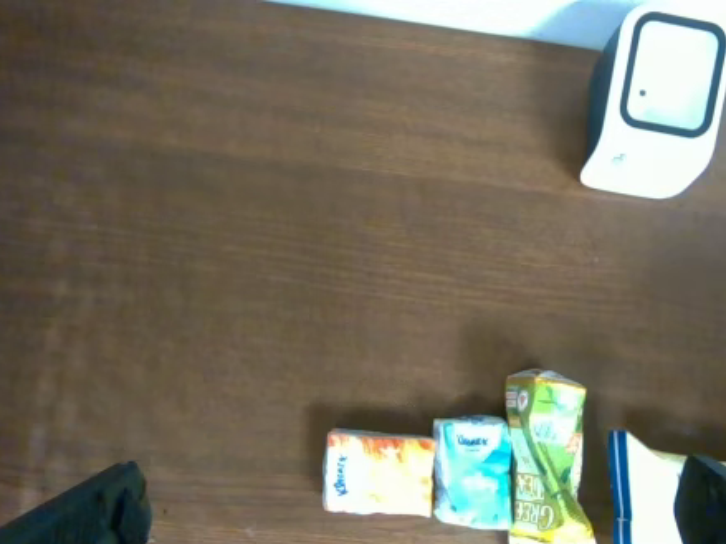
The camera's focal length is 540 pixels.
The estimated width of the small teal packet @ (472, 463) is 5.0 centimetres.
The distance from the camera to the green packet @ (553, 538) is 34.7 centimetres.
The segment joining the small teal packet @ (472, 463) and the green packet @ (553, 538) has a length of 6.9 centimetres.
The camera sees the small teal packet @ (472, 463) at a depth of 36.8 centimetres.
